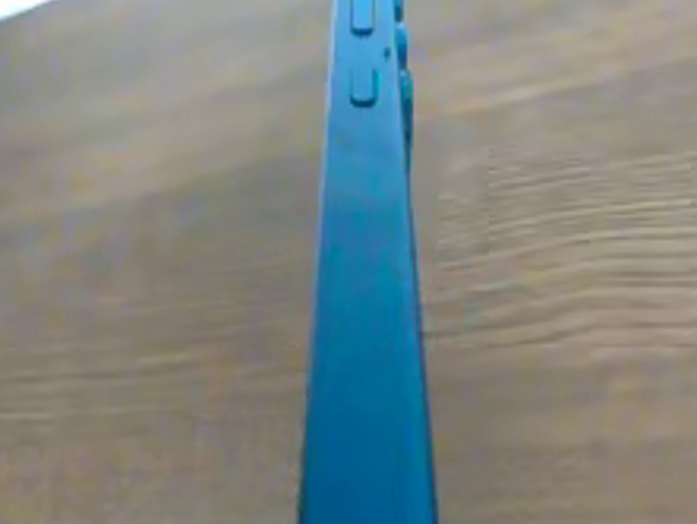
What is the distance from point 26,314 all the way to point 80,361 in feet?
0.165

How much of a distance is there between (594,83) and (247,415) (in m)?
0.175

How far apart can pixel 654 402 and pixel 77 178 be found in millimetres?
308

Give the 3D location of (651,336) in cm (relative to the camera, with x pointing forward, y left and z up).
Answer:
(31.5, -9.4, -2.3)

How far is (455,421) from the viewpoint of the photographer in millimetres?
336

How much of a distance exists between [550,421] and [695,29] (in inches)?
5.86

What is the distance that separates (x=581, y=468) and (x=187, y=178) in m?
0.231

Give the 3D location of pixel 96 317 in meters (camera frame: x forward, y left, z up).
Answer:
(0.450, 0.110, -0.024)

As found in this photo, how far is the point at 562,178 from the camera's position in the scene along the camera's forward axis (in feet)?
1.174

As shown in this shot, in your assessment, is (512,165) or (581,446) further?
(512,165)

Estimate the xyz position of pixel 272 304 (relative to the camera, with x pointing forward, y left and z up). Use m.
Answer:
(0.400, 0.029, -0.017)

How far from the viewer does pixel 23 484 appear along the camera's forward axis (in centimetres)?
42.6

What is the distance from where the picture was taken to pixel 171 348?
16.42 inches

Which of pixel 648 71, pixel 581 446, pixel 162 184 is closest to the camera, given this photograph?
pixel 581 446

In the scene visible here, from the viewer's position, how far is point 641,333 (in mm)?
317

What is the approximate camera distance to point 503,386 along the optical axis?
1.094ft

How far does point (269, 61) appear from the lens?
0.467 m

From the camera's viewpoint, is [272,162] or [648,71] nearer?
[648,71]

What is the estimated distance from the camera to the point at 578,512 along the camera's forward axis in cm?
30.1

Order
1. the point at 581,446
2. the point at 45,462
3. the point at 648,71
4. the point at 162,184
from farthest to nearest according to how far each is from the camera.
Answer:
the point at 162,184
the point at 45,462
the point at 648,71
the point at 581,446

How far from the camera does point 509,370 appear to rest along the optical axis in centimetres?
33.5

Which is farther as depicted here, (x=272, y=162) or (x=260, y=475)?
(x=272, y=162)

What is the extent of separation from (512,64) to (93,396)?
8.54 inches
